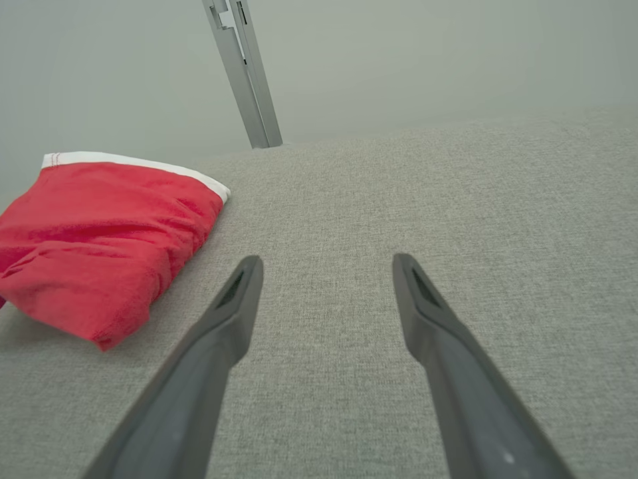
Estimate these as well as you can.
Compare the depth of the spot at pixel column 163, row 326 and the spot at pixel column 74, row 75; which is closer to the camera? -> spot at pixel column 163, row 326
Compare the depth of the spot at pixel column 211, row 72 and the spot at pixel column 85, row 213; which is closer to the camera? -> spot at pixel column 85, row 213
Compare the depth of the spot at pixel column 606, row 375 and the spot at pixel column 85, row 400; which is closer to the camera? -> spot at pixel column 606, row 375
Q: distance between the spot at pixel column 606, row 375 and the spot at pixel column 163, row 326, in cm? No need to be exact. Number only. -> 23
camera to the spot at pixel column 300, row 213 distance pls
Report lengths in cm. No need to be exact. Number only. -> 26
Estimate the real-world distance between the spot at pixel column 300, row 213 and the spot at pixel column 211, row 72. Report lengths in cm. No need to be exact. Number only. -> 52
Q: distance between the spot at pixel column 85, row 400 and the spot at pixel column 74, row 75, in cm? No need to be exact. Number only. -> 75
